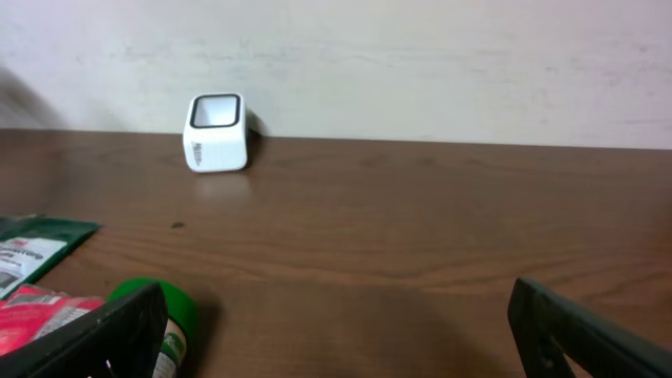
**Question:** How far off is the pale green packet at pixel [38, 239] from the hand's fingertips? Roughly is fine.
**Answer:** Close to 0.41 meters.

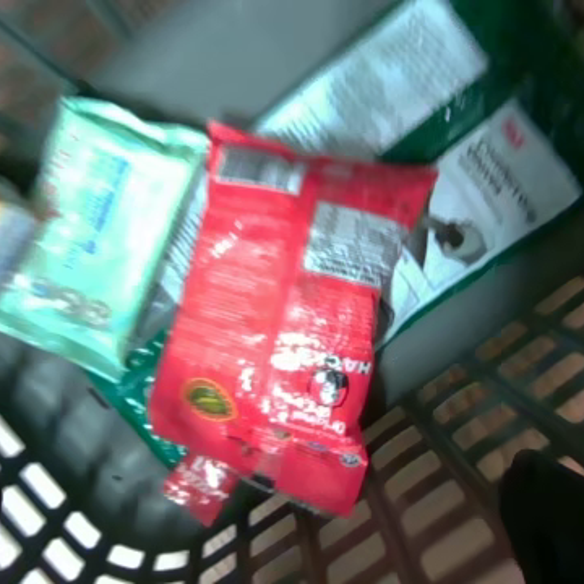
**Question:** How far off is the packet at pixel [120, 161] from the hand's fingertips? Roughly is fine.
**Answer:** Close to 0.19 meters.

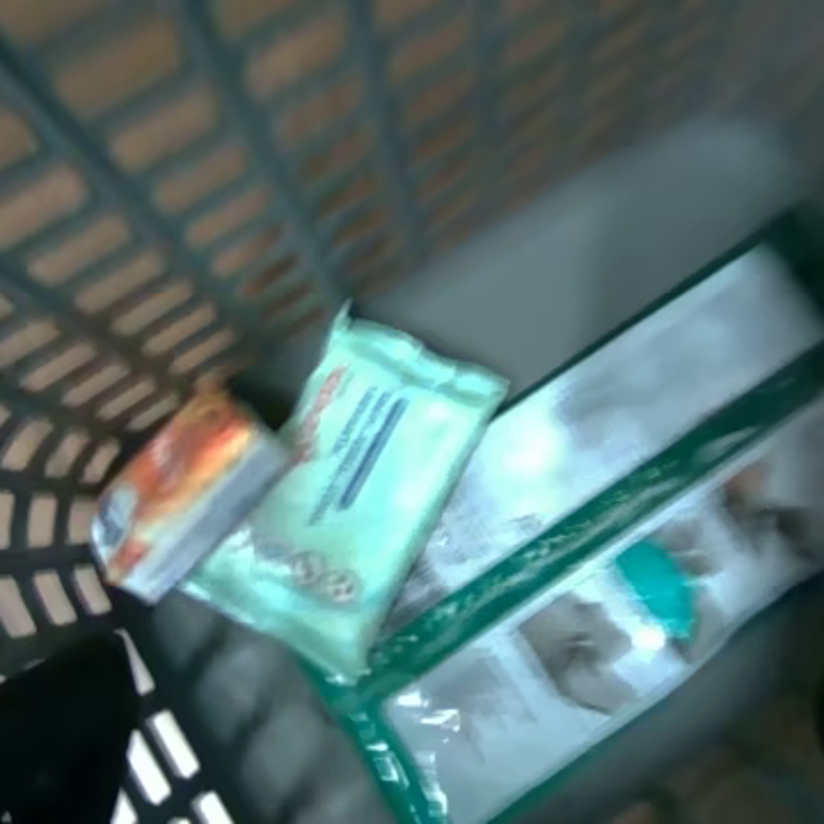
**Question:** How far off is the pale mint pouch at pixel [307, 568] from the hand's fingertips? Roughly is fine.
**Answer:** Close to 0.21 meters.

